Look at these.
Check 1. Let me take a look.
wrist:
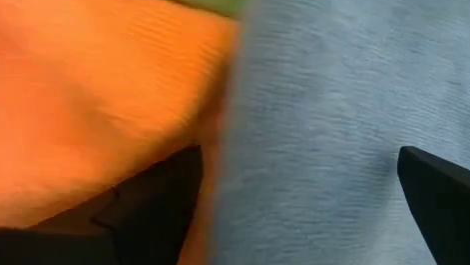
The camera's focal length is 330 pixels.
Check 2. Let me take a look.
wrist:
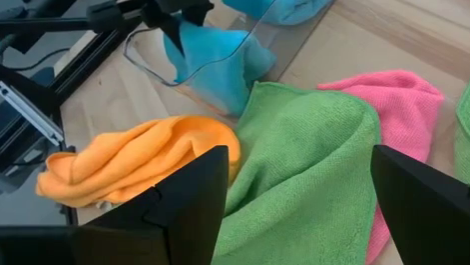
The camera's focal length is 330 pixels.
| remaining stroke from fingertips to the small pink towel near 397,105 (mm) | 150 |
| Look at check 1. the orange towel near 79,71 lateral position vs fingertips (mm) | 65 to the left |
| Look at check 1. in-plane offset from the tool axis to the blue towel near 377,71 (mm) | 24 to the right; 27 up |
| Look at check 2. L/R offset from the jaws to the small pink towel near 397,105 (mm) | 90 to the right |
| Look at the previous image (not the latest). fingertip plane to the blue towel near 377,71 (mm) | 9 |
